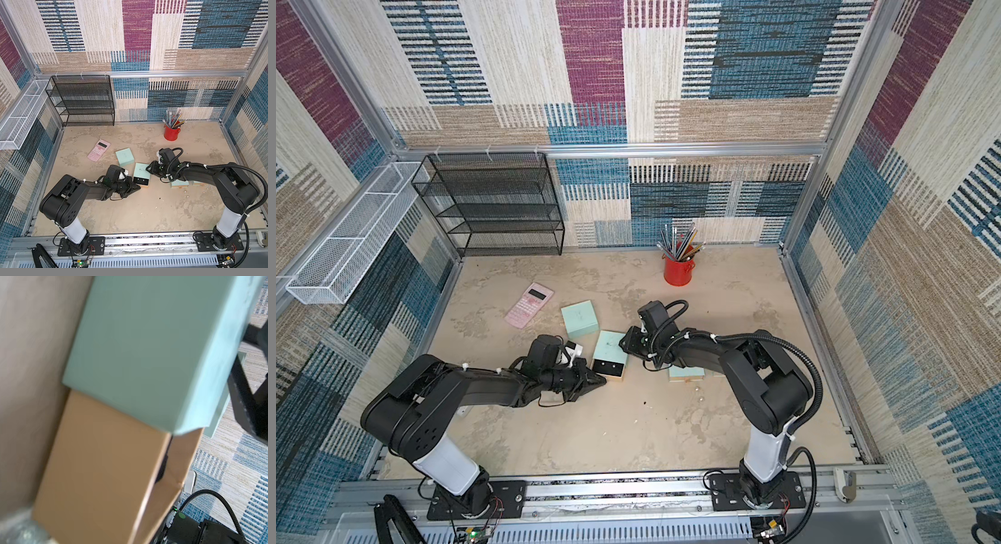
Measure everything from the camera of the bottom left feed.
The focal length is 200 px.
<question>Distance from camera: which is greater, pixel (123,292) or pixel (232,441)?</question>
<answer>pixel (232,441)</answer>
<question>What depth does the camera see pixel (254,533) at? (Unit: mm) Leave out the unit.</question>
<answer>666</answer>
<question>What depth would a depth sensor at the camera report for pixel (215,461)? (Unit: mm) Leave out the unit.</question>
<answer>692</answer>
